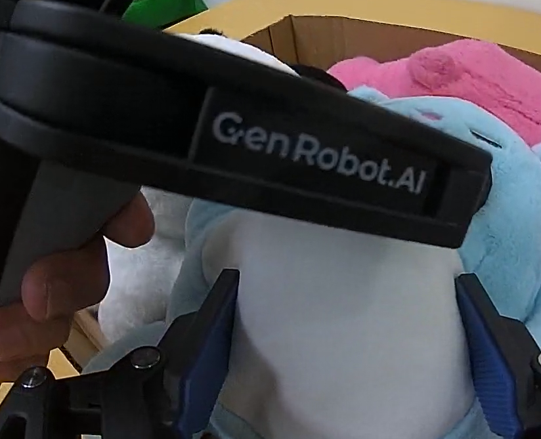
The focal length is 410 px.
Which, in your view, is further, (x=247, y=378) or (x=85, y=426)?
(x=247, y=378)

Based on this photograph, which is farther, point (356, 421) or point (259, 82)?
point (356, 421)

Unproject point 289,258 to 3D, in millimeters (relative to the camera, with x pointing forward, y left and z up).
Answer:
(111, -5, -11)

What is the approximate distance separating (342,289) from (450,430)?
0.05m

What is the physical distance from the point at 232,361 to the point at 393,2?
0.83 meters

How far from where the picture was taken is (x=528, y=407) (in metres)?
0.06

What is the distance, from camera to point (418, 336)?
9.7 centimetres

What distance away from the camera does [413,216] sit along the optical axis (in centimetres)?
7.3

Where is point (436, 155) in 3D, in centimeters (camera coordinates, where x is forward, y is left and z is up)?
(6.9, -3.0, 1.1)

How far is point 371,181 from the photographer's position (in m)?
0.07

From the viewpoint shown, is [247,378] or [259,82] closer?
[259,82]

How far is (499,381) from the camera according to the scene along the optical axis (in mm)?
75

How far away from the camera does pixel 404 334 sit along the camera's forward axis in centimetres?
9.8

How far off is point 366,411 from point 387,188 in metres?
0.06

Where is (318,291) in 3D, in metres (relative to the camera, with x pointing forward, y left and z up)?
(0.105, -0.012, -0.019)

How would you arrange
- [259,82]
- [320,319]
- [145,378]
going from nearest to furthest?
[259,82] → [145,378] → [320,319]

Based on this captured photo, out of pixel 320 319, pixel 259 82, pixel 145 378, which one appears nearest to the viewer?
pixel 259 82

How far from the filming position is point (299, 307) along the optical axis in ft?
0.34

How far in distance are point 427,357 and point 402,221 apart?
0.146ft

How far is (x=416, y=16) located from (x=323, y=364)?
0.72 m

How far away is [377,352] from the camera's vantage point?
0.10 m

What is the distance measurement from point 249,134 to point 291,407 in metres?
0.07

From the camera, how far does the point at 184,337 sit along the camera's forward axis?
95 mm
